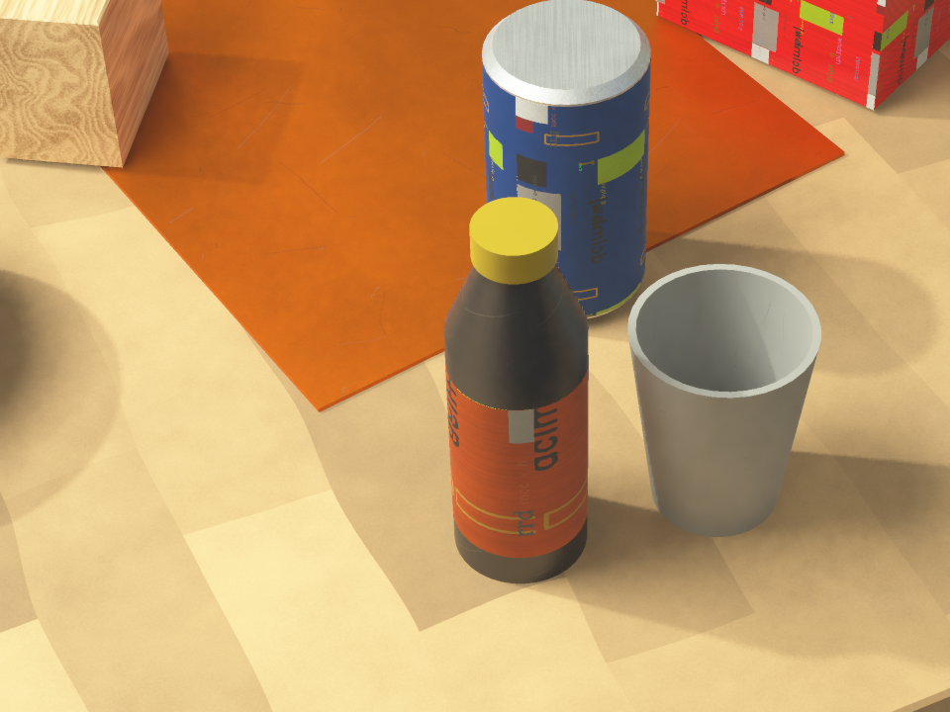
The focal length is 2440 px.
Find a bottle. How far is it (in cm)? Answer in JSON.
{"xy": [518, 400], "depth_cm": 84.6}
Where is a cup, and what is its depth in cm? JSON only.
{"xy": [712, 433], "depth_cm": 87.8}
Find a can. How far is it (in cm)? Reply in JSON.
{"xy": [574, 136], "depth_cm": 93.9}
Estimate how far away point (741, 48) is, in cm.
113.7
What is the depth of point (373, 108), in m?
1.118
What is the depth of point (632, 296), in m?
1.026
